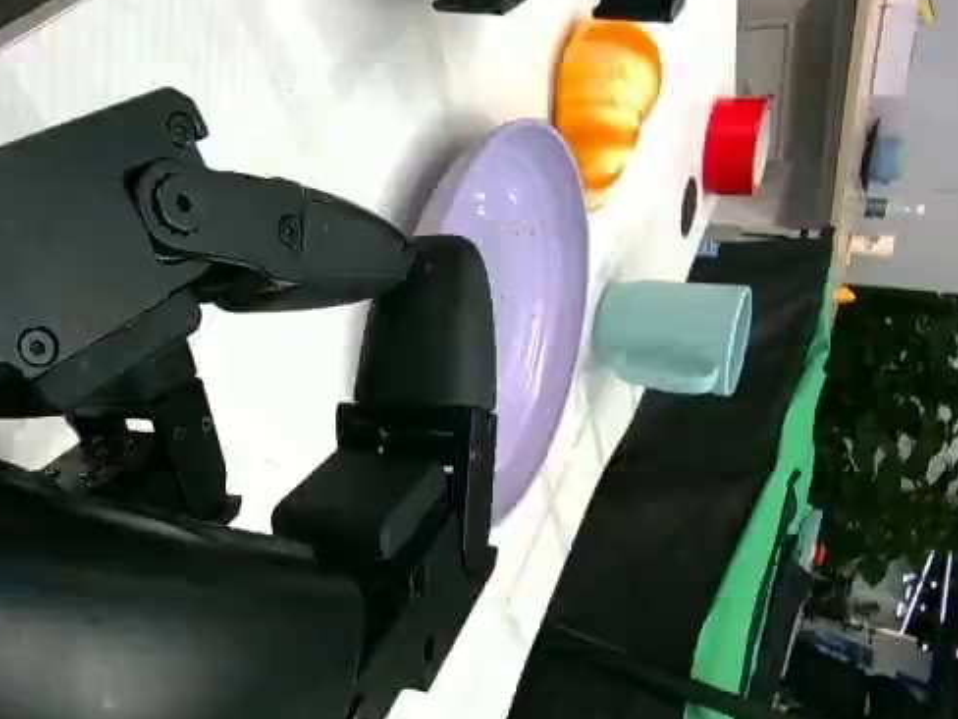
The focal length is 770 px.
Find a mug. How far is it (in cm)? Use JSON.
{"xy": [670, 334], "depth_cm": 52.5}
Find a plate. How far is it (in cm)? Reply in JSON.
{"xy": [513, 197], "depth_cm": 38.4}
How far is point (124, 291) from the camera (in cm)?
8.0
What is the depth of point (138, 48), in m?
0.19
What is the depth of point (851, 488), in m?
3.88
